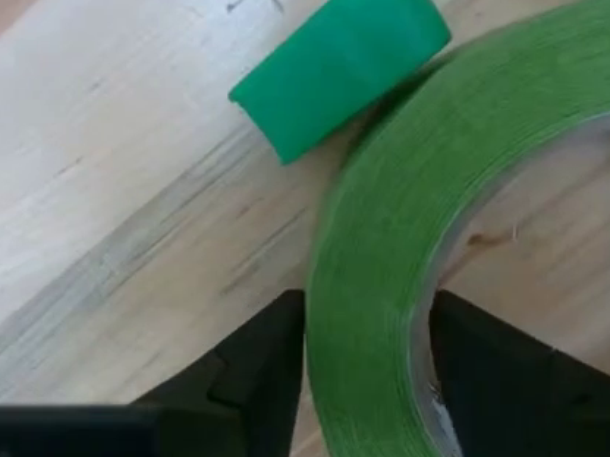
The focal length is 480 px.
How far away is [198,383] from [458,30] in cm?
8.1

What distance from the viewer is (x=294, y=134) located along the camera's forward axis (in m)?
0.084

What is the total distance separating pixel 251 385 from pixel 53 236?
0.220 ft

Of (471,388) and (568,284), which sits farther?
(568,284)

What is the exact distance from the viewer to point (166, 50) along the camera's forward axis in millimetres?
96

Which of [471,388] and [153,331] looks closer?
[471,388]

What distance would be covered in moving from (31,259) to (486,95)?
0.099 m

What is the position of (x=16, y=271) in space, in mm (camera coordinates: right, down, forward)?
(-64, 10, 108)

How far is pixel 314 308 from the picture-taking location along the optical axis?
81 millimetres

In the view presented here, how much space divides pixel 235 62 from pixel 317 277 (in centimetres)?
4.8

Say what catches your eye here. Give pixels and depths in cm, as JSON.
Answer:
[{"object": "small green block", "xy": [342, 59], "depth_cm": 7.7}]

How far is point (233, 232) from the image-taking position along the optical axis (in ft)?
0.344

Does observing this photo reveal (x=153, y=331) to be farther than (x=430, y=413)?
Yes

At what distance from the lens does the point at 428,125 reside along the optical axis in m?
0.074

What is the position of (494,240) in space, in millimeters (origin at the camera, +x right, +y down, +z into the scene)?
(43, 3, 105)

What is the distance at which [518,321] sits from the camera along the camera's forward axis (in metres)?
0.109

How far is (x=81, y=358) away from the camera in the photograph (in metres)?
0.113

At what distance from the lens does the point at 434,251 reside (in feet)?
0.255
